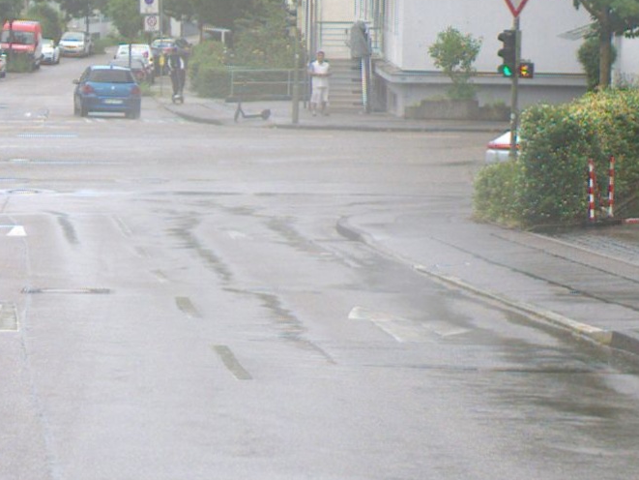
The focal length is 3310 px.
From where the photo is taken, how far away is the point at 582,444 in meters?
16.4

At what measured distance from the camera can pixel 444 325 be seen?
984 inches

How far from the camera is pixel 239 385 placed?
19.0m

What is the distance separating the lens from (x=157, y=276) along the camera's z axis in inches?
1212

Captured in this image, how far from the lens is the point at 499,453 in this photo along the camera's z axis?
15389 mm

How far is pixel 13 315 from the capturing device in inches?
964

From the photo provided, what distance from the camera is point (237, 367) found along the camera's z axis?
2036 cm

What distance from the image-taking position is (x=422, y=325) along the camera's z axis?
24.8m
